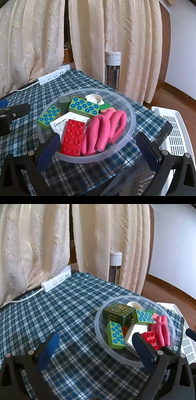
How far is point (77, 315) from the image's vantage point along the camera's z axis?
27.1cm

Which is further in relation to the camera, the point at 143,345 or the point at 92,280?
the point at 92,280

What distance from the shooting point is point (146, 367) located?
0.206 feet

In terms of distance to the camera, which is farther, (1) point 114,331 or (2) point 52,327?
(2) point 52,327

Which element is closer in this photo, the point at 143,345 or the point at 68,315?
the point at 143,345

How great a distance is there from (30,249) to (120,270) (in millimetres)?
788

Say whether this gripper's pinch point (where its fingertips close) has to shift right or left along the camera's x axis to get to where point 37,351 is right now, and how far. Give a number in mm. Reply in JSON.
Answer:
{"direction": "left", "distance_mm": 48}

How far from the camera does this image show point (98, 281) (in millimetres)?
446

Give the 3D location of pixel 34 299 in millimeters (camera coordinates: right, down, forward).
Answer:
(-282, -14, 344)

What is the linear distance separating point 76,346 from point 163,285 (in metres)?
2.62

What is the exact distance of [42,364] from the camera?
5.6 cm

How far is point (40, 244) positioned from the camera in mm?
335

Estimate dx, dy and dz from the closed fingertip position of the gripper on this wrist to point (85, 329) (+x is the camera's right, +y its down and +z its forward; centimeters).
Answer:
(-2.9, 3.1, 10.4)

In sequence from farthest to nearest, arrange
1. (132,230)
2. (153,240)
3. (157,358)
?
(153,240) > (132,230) > (157,358)

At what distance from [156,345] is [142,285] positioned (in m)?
1.42

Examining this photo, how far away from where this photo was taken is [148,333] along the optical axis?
0.16 metres

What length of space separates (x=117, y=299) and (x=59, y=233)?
357 millimetres

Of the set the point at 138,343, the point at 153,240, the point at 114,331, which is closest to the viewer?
the point at 138,343

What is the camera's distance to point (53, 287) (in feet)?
1.34

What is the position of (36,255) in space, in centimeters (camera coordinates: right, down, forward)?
(-30.6, -24.1, 35.1)

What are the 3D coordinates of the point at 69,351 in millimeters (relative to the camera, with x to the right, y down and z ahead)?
(-63, 113, 184)

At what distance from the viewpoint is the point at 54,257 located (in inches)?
13.17

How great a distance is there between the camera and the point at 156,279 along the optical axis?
2.10 metres

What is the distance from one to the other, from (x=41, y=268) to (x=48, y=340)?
1.496 ft

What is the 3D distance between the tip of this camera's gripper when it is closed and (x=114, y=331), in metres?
0.07

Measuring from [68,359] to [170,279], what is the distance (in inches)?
104.01

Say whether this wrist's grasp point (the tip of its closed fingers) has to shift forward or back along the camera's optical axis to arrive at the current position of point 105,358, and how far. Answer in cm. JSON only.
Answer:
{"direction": "forward", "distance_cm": 4.3}
